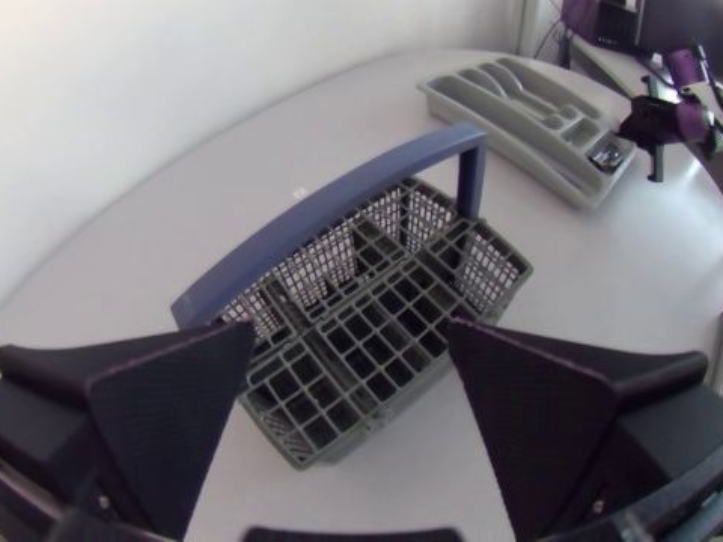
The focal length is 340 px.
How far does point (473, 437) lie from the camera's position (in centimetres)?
28.1

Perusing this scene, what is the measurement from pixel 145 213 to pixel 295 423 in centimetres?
46.9

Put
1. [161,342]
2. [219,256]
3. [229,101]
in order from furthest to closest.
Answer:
[229,101] > [219,256] > [161,342]

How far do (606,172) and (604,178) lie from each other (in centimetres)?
3.7

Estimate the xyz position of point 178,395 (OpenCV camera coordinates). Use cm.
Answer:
(-4.0, 2.8, 6.5)

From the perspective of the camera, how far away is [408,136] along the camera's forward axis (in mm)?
527

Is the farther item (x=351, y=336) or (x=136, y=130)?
(x=136, y=130)

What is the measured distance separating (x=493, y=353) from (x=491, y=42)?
134.3cm

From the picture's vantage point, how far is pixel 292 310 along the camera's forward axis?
0.234 m

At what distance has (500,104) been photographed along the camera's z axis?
1.621ft

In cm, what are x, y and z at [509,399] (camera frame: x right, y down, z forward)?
(3.7, 3.2, 7.5)

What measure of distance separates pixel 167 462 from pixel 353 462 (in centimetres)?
25.9

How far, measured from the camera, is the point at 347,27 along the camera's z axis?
622mm

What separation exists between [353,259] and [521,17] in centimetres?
89.3

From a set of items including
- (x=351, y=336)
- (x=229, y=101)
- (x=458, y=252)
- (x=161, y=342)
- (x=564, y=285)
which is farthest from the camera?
(x=229, y=101)

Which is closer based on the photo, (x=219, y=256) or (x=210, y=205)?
(x=219, y=256)

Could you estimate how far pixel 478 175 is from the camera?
225 mm

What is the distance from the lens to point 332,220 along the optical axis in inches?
6.16

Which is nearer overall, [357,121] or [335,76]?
[357,121]

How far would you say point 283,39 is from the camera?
552 millimetres

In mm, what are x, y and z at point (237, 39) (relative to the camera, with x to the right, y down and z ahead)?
(-227, -420, 490)

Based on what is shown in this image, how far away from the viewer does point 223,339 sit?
0.281 ft

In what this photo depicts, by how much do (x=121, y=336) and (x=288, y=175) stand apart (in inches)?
13.25
